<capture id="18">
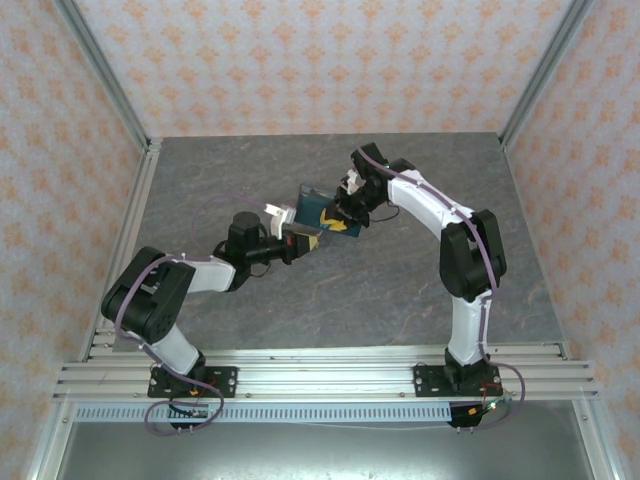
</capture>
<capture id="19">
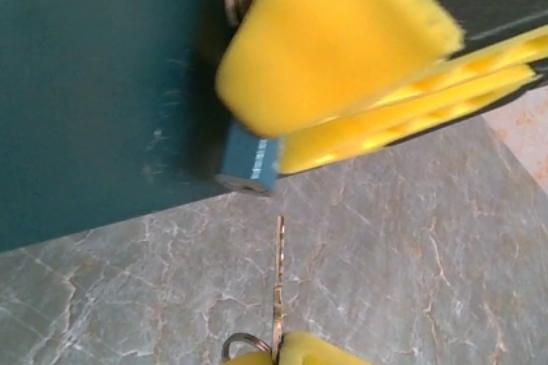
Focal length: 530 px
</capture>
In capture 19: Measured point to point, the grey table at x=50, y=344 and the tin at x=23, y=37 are 14.3 centimetres apart.
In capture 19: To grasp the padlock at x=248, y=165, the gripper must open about 1.0 centimetres.
